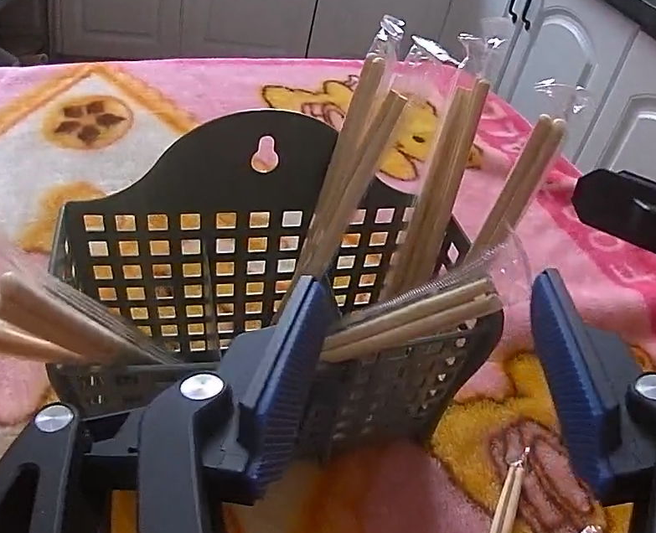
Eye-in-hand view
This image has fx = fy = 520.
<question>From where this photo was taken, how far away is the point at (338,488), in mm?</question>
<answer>Roughly 253 millimeters.</answer>
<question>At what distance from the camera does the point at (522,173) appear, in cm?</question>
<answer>Roughly 17.2 centimeters.</answer>
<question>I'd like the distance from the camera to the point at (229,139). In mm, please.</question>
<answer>Roughly 195 millimeters.</answer>
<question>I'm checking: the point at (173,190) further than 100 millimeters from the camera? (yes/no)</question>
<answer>Yes.</answer>
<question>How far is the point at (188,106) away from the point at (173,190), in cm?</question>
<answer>Roughly 30.7 centimeters.</answer>
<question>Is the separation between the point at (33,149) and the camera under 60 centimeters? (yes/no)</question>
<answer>Yes.</answer>
